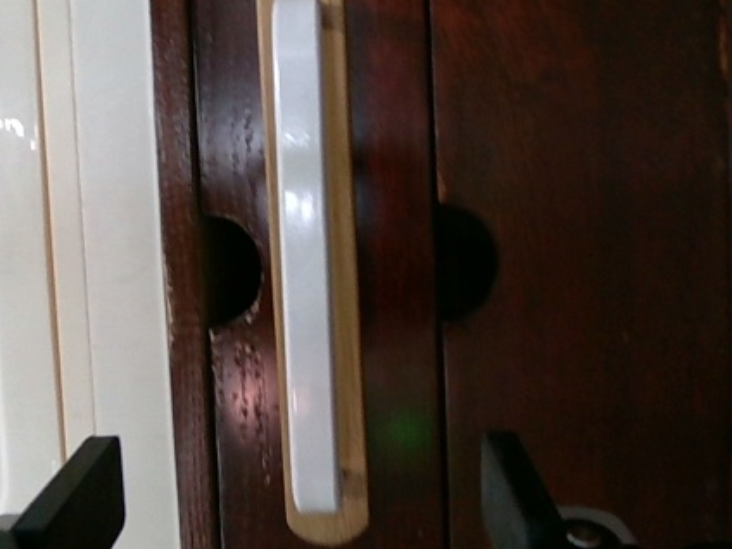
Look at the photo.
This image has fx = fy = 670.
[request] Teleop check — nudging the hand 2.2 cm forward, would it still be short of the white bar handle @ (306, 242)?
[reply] yes
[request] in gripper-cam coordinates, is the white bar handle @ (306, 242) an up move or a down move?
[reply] Up, toward the white bar handle @ (306, 242).
